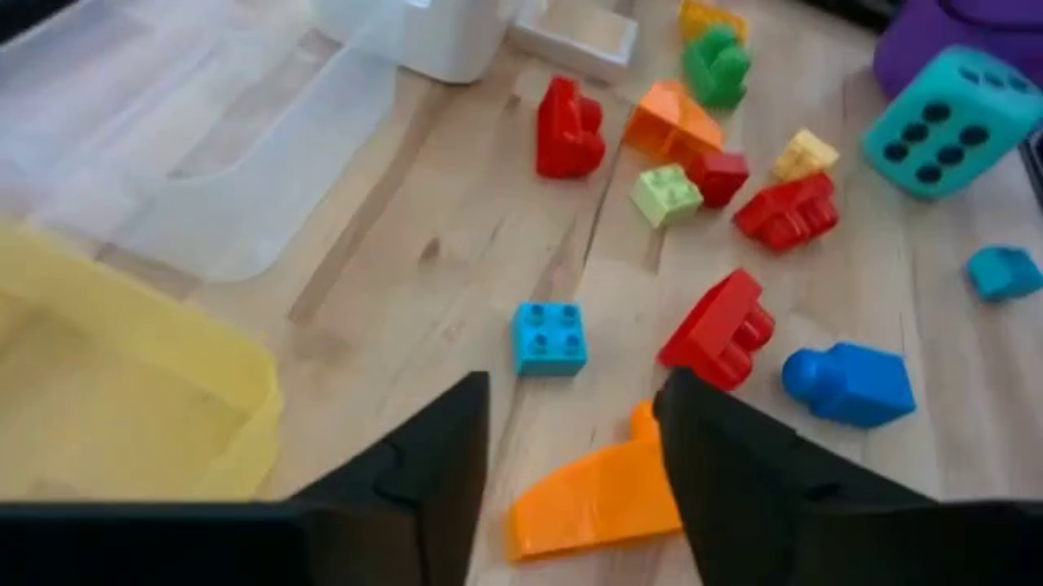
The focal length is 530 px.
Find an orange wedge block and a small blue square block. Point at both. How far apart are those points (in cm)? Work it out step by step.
Orange wedge block: pixel (600, 492), depth: about 21.2 cm
Small blue square block: pixel (550, 336), depth: about 25.8 cm
Gap across the image: about 6.2 cm
Depth gap = 25.8 - 21.2 = 4.6 cm
Distance = sqrt(gap across the image^2 + depth gap^2) = sqrt(6.2^2 + 4.6^2) = 7.7 cm
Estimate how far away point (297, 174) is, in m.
0.252
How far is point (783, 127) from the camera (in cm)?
43.2
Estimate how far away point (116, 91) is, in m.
0.303
